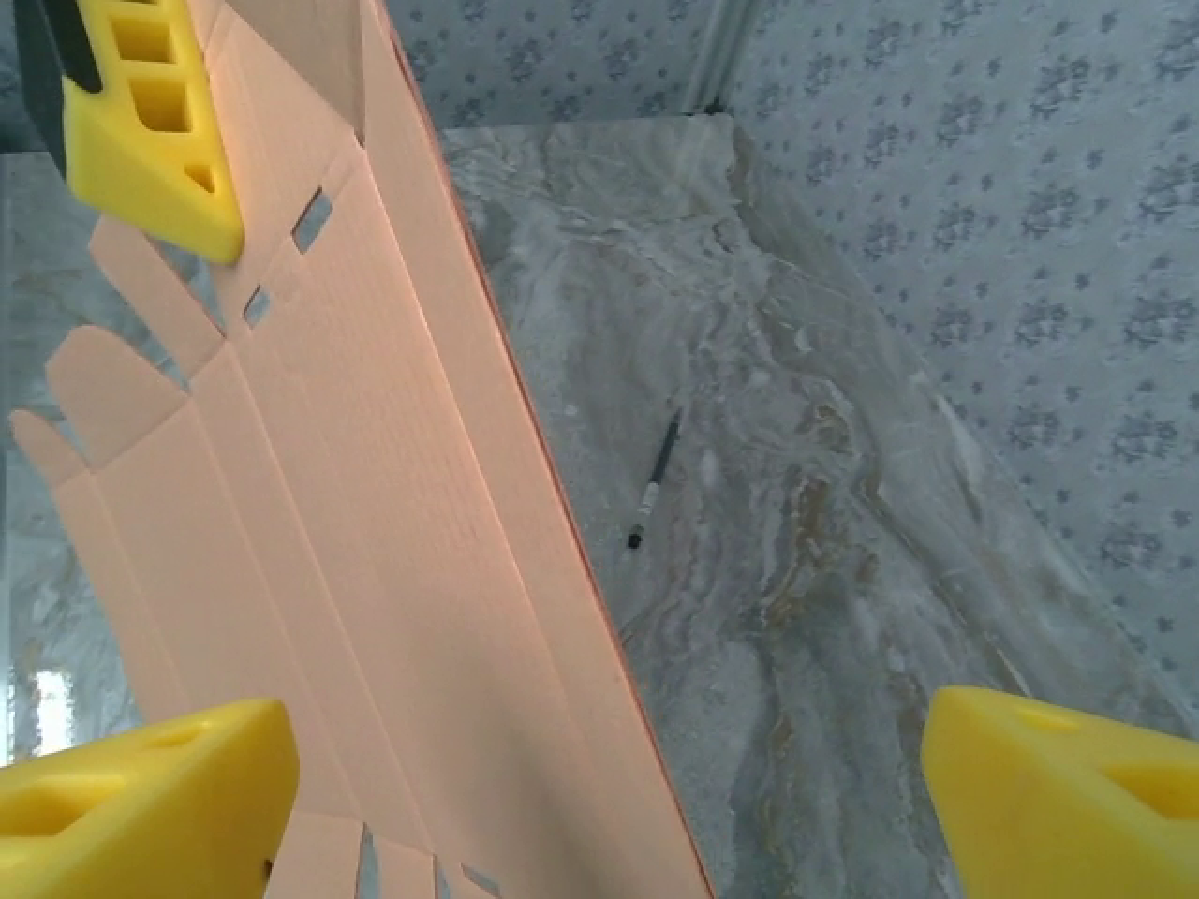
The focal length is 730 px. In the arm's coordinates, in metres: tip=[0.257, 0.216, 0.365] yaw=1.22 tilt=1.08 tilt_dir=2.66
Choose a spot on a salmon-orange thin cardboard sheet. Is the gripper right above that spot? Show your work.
Salmon-orange thin cardboard sheet: at (323, 525)
Where the gripper would land: (561, 783)
Error right in the picture ~ -0.052 m
Error up in the picture ~ 0.062 m
Picture right, in the arm's axes = (cos(yaw), sin(yaw)) = (cos(1.22), sin(1.22)) = (0.344, 0.939)
Picture up, in the arm's axes = (-sin(yaw), cos(yaw)) = (-0.939, 0.344)
Move = error right * picture right + error up * picture up = -0.052 * (0.344, 0.939) + 0.062 * (-0.939, 0.344) = (-0.076, -0.027) m
Goal = tip + move = (0.257, 0.216) + (-0.076, -0.027) = (0.181, 0.189) m
Length of the move = sqrt((-0.076)**2 + (-0.027)**2) = 0.081 m
Lined up (within 0.02 m)? 0.081 >= 0.02, so no
